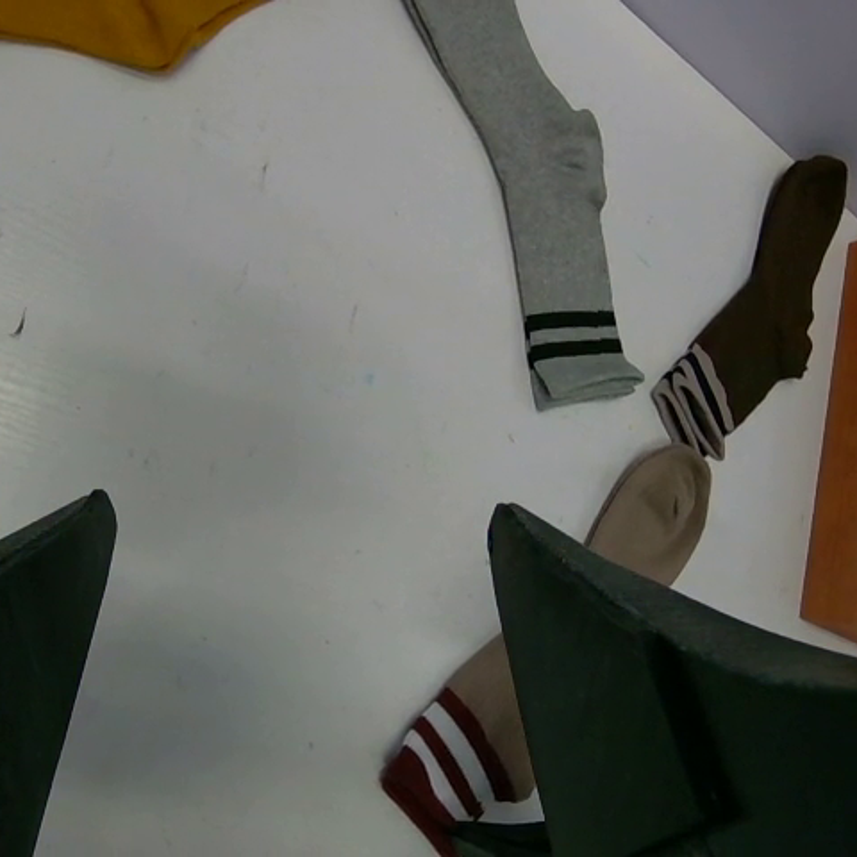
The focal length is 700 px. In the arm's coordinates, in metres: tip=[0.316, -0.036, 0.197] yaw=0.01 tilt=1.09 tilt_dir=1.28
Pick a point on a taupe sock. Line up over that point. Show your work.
Taupe sock: pixel (459, 763)
Going straight down, the gripper lands at: (112, 517)
Error right in the picture: about 0.191 m
Error up in the picture: about -0.131 m
Picture right, in the arm's axes = (cos(yaw), sin(yaw)) = (cos(0.01), sin(0.01)) = (1.000, 0.010)
Picture up, in the arm's axes = (-sin(yaw), cos(yaw)) = (-0.010, 1.000)
Move = error right * picture right + error up * picture up = 0.191 * (1.000, 0.010) + (-0.131) * (-0.010, 1.000) = (0.192, -0.129) m
Target = tip + move = (0.316, -0.036) + (0.192, -0.129) = (0.508, -0.165) m
Length of the move = sqrt(0.192^2 + (-0.129)^2) = 0.231 m
Already lined up (within 0.02 m)? 0.231 >= 0.02, so no
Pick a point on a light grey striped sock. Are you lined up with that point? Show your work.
Light grey striped sock: pixel (541, 143)
Going straight down, the gripper lands at: (112, 517)
Error right in the picture: about 0.248 m
Error up in the picture: about 0.239 m
Picture right, in the arm's axes = (cos(yaw), sin(yaw)) = (cos(0.01), sin(0.01)) = (1.000, 0.010)
Picture up, in the arm's axes = (-sin(yaw), cos(yaw)) = (-0.010, 1.000)
Move = error right * picture right + error up * picture up = 0.248 * (1.000, 0.010) + 0.239 * (-0.010, 1.000) = (0.246, 0.241) m
Target = tip + move = (0.316, -0.036) + (0.246, 0.241) = (0.562, 0.205) m
Length of the move = sqrt(0.246^2 + 0.241^2) = 0.344 m
Lined up (within 0.02 m)? 0.344 >= 0.02, so no
